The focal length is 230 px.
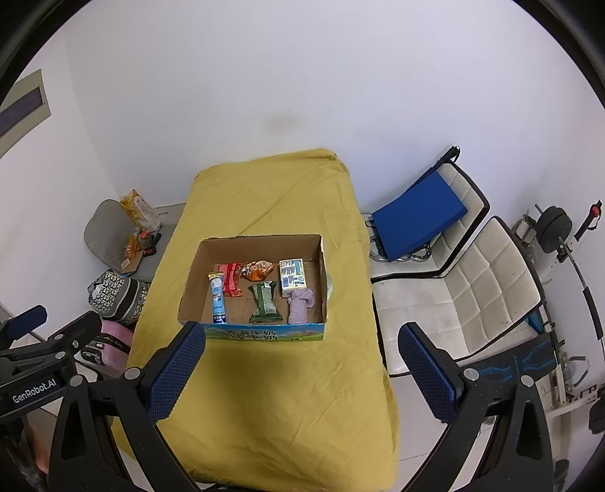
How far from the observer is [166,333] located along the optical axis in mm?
544

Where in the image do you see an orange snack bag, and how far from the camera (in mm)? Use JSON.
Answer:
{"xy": [258, 269], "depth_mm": 628}

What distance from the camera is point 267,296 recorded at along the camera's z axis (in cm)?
56.3

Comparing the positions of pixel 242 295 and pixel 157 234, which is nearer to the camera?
pixel 242 295

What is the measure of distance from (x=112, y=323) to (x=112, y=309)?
0.070 meters

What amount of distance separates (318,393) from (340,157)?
950mm

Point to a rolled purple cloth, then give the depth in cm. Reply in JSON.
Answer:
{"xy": [301, 305], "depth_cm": 53.7}

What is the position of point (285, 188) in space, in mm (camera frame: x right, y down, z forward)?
(-67, -252, 892)

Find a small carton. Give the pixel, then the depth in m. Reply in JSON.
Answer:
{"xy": [292, 276], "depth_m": 0.586}

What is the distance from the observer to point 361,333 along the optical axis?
53.0 centimetres

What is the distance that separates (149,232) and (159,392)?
4.732ft

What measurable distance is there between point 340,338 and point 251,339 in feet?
0.698

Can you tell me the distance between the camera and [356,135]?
3.007 ft

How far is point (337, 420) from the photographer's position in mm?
389

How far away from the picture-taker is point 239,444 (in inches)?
14.01

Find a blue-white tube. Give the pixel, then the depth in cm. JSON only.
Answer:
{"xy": [217, 299], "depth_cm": 57.3}

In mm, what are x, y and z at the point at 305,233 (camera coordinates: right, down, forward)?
(11, -62, 750)

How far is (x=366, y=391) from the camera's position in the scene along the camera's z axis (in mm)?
430

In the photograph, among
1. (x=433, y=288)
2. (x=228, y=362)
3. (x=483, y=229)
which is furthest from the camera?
(x=433, y=288)

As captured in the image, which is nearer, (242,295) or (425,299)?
(242,295)

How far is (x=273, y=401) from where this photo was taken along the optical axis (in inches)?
16.77

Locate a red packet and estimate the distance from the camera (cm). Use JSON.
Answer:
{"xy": [231, 280], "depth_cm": 62.0}

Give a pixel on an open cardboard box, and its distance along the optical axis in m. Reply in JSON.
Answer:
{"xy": [193, 280], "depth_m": 0.559}
